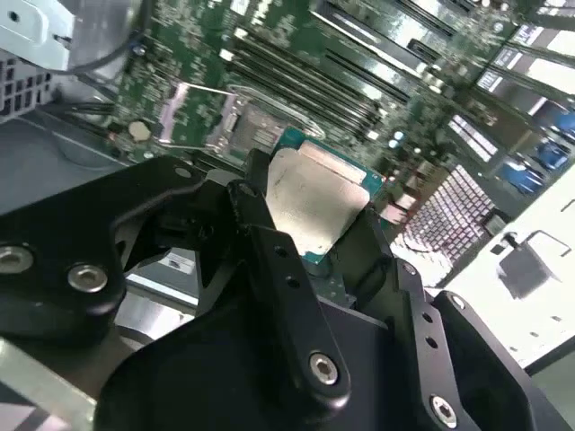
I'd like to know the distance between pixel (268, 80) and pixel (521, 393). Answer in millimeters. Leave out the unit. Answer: 300
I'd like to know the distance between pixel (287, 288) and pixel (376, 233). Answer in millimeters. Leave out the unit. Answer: 72
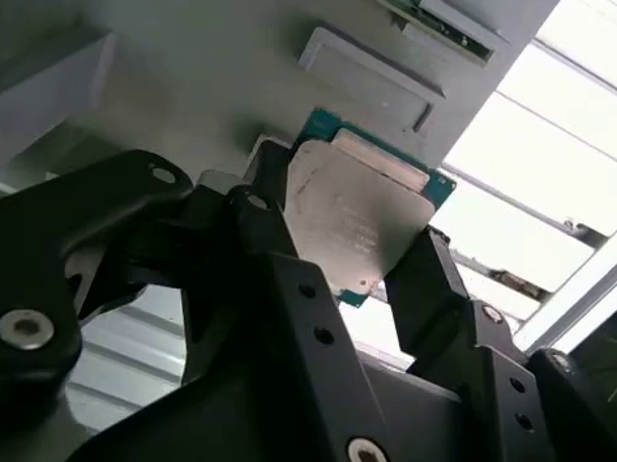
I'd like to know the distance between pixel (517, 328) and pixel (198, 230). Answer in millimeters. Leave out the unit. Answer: 226
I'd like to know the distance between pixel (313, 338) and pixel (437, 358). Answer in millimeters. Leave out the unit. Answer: 53
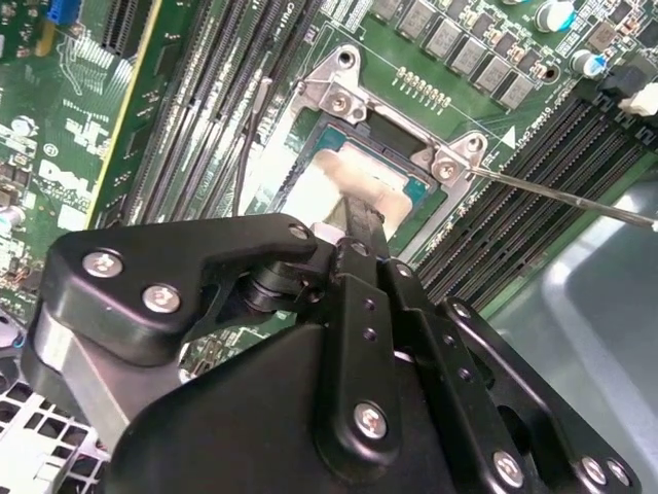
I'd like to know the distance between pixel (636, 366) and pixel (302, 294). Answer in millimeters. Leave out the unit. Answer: 110
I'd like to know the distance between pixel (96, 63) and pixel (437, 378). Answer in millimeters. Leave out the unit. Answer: 151
